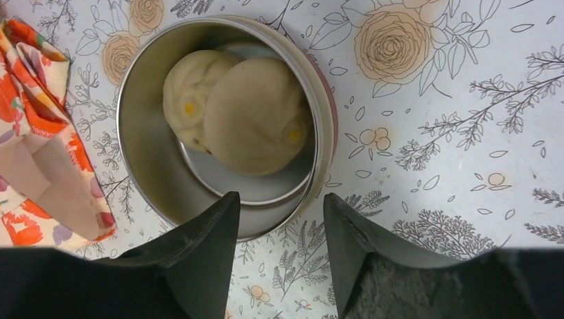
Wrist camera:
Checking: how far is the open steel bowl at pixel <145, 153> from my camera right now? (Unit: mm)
171 millimetres

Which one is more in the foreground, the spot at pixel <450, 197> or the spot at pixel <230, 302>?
The spot at pixel <450, 197>

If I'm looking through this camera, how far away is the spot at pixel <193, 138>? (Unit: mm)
164 millimetres

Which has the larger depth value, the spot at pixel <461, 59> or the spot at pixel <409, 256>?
The spot at pixel <461, 59>

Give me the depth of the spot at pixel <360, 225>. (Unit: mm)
98 millimetres

